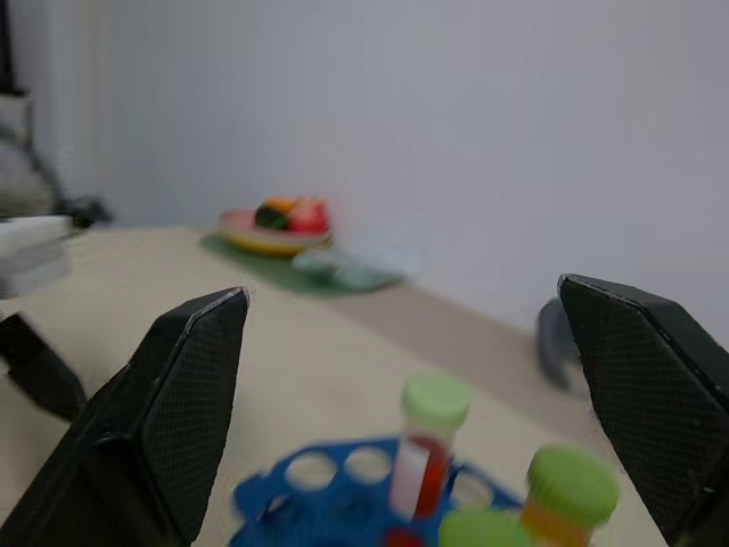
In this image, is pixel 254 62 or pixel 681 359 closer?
pixel 681 359

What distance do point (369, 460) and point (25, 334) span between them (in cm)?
21.6

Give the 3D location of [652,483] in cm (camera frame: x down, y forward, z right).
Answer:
(3.3, 7.0, 4.6)

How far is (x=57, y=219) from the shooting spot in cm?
21.1

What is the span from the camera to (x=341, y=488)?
254 millimetres

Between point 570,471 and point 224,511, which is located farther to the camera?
point 224,511

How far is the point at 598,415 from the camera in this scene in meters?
0.085

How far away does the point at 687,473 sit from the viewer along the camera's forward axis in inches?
2.48

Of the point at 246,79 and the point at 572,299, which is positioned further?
the point at 246,79

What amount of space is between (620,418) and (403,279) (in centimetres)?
67.3

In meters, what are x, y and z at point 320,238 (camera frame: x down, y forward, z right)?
(-0.058, 0.790, -0.065)

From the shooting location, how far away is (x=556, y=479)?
180 mm

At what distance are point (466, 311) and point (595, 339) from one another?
1.949 feet

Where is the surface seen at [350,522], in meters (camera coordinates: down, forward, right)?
(0.132, 0.235, -0.004)

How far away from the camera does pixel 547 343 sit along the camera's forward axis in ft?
1.678

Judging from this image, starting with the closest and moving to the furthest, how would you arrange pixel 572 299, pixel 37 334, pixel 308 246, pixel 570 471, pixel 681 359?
pixel 681 359, pixel 572 299, pixel 570 471, pixel 37 334, pixel 308 246

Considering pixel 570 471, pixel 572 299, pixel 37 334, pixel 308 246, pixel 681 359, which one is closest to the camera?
pixel 681 359

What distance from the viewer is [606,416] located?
3.23 inches

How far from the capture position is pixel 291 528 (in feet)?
0.754

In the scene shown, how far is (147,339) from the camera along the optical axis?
2.81 inches

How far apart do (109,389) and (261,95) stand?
0.921m

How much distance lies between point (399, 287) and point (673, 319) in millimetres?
654

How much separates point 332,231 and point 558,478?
0.690 meters
